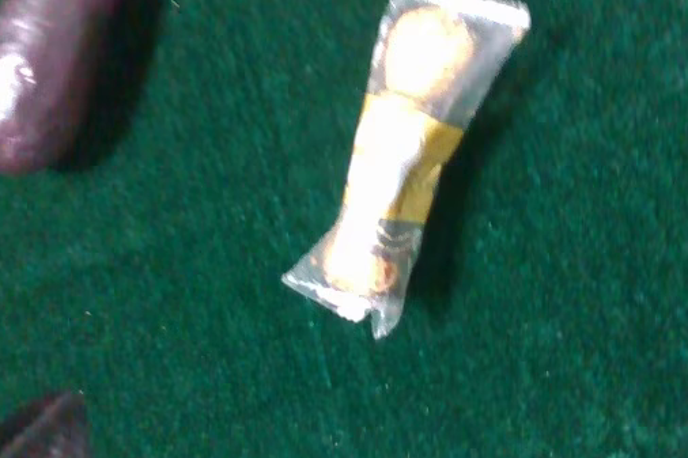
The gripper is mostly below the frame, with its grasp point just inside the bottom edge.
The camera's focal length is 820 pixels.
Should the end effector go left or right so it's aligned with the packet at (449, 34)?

Right

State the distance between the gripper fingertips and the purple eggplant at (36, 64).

0.28 m

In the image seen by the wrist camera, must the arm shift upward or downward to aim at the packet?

Up

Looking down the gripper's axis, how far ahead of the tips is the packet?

0.22 m

